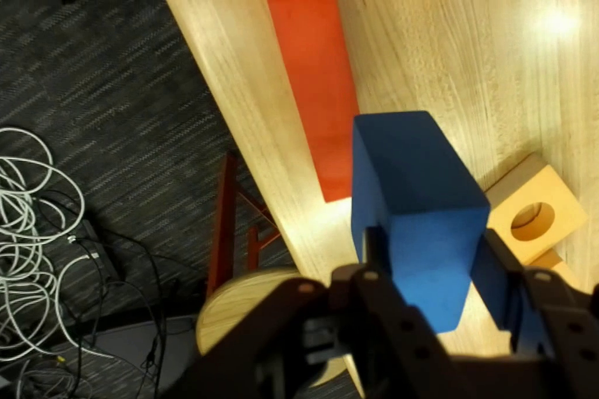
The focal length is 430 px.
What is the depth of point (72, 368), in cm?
164.5
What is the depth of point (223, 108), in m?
0.295
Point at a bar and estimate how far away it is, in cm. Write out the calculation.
Pixel: (323, 99)
Edge pixels: (295, 102), (355, 86)
Apparent size = √((355 - 295)² + (102 - 86)²) = 62 px
Real size ≈ 3.7 cm
Depth = focal length × real size / apparent size = 430 × 3.7 / 62 = 25.7 cm
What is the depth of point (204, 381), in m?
0.084
